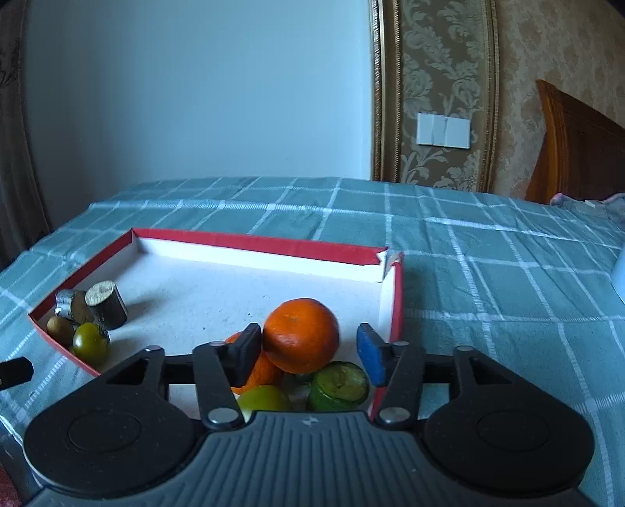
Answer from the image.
Operator: Point <349, 169> — depth?
Options: 228 millimetres | 438 millimetres | 842 millimetres
Robot: 842 millimetres
Operator: Point <264, 375> — depth?
Options: 46 millimetres | 164 millimetres | 24 millimetres | 87 millimetres
Robot: 164 millimetres
Operator: Point <109, 284> — depth?
Options: 227 millimetres | 122 millimetres | 65 millimetres | 35 millimetres
Robot: 227 millimetres
Operator: Point <545, 324> — depth?
Options: 314 millimetres | 210 millimetres
Robot: 210 millimetres
Operator: Point <186, 147> — depth?
Options: 470 millimetres | 781 millimetres | 2159 millimetres | 1299 millimetres
Robot: 781 millimetres
Operator: Point <421, 60> — depth?
Options: 283 millimetres | 132 millimetres | 610 millimetres
Robot: 610 millimetres
Operator: please estimate depth for point <477, 249>
Options: 335 millimetres | 657 millimetres | 87 millimetres | 170 millimetres
Robot: 335 millimetres
